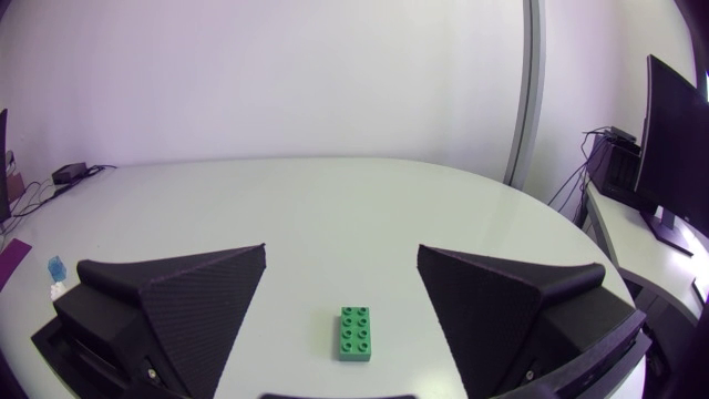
From the lens, the surface at (451, 171) is about 0.698m away.
Depth-wise, of the surface at (399, 242) and the surface at (336, 330), the nearer is the surface at (336, 330).
The segment joining the surface at (456, 186) and the surface at (463, 84) has a length of 0.373m.
Going straight from the surface at (399, 242) to the surface at (451, 171) covers 0.395m.
The segment joining the surface at (173, 21) and the surface at (528, 249) has a length of 1.128m.
